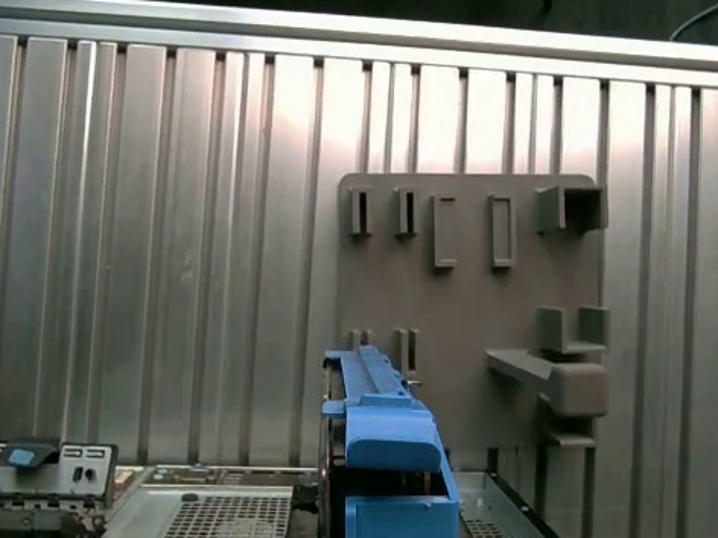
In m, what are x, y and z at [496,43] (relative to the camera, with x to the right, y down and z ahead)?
(0.113, -0.186, 0.494)

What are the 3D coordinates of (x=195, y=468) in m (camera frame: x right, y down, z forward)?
(-0.123, 0.150, 0.450)

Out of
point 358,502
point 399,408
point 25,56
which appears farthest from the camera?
point 25,56

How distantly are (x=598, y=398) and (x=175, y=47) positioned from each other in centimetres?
40.1

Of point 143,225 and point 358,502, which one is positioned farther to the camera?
point 143,225

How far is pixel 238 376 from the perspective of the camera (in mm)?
473

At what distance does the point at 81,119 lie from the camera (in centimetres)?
46.7

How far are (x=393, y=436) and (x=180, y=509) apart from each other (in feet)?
1.033

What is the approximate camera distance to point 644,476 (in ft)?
1.639

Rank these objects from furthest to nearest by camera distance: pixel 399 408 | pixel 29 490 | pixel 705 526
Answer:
pixel 705 526
pixel 29 490
pixel 399 408

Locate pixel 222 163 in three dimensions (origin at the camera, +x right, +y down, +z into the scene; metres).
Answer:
(-0.109, -0.084, 0.475)

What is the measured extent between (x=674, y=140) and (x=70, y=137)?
0.496 m

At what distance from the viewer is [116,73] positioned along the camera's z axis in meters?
0.473

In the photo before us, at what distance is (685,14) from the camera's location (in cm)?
138.7

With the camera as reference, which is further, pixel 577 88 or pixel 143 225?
pixel 577 88

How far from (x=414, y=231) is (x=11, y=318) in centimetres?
32.1

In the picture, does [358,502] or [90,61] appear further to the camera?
[90,61]

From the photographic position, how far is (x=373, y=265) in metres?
0.475

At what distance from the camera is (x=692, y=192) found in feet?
1.666

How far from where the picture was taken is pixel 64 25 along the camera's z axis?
467 millimetres

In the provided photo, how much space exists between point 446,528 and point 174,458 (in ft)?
1.336

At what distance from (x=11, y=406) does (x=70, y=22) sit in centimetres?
31.0

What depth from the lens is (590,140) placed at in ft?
1.643
